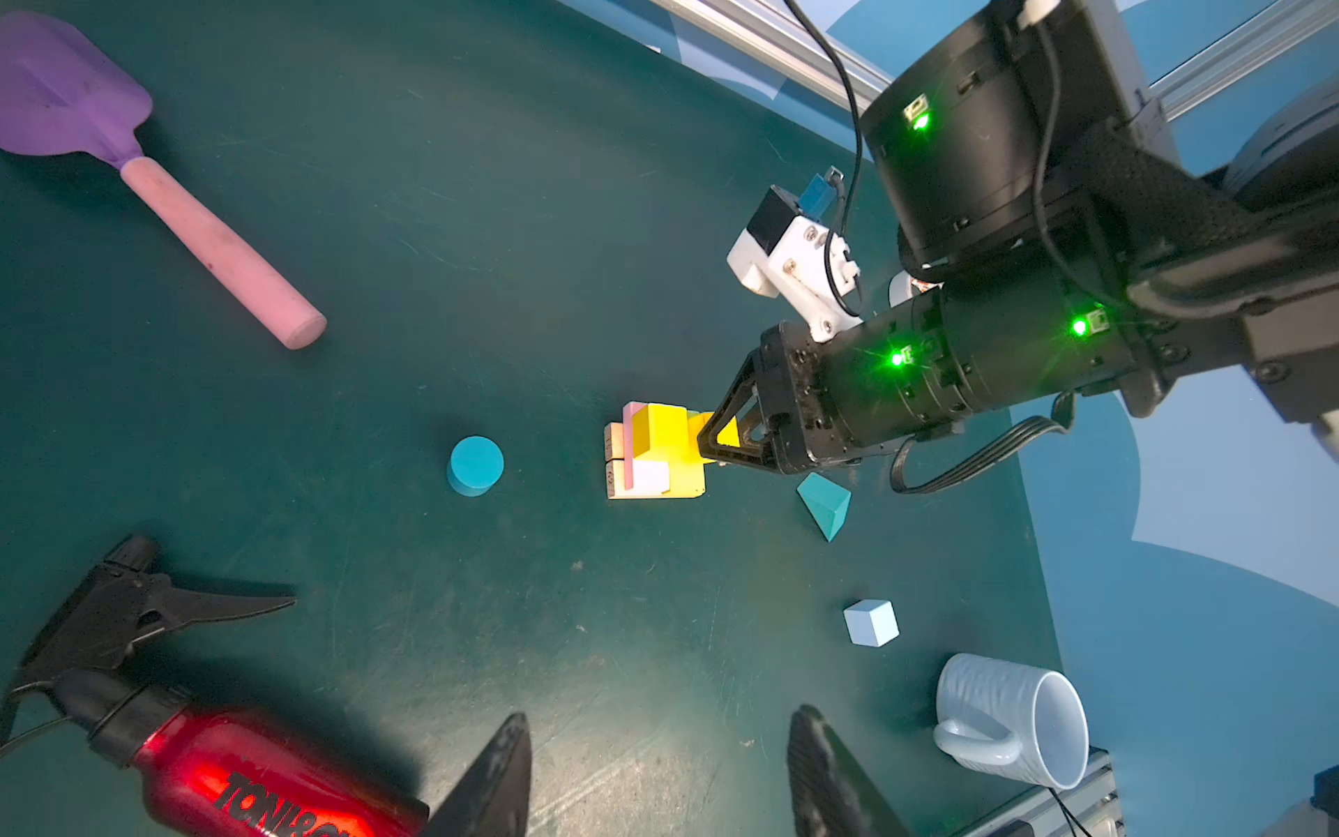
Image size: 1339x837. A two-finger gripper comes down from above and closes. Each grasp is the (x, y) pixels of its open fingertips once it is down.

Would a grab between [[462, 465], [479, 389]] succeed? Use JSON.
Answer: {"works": false, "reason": "finger_hits_object"}

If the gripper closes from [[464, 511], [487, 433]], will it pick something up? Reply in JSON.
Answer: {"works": true}

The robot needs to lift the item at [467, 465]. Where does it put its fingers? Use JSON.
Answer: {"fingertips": [[434, 448], [508, 491]]}

